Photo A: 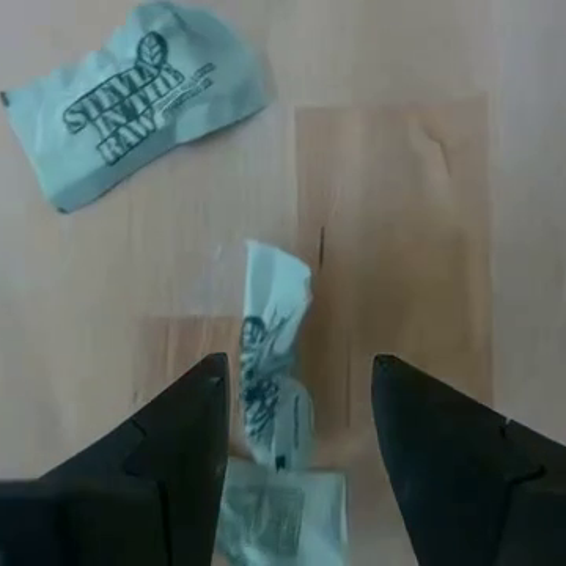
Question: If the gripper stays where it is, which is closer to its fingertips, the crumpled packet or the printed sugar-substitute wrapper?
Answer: crumpled packet

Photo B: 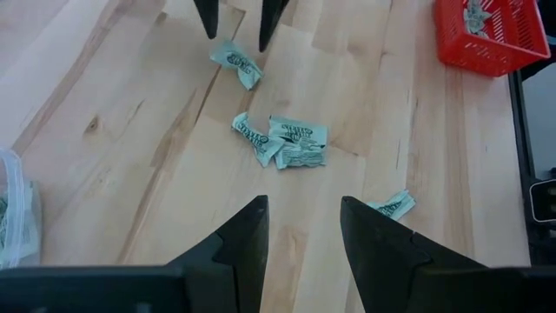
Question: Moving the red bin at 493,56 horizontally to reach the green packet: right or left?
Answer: left

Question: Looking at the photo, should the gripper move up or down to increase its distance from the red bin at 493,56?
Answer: down

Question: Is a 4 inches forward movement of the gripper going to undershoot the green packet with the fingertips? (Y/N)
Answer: Y.

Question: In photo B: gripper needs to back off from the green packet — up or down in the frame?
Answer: down

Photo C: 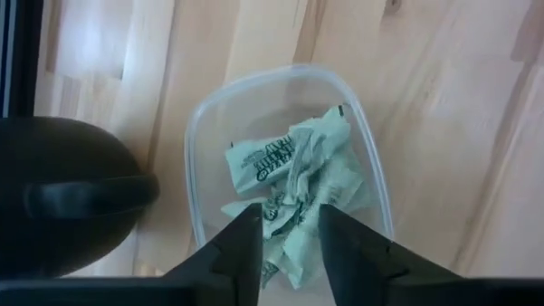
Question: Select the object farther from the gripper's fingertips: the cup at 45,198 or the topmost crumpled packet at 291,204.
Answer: cup

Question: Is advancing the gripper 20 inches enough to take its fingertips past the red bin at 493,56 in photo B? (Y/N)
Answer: Y.

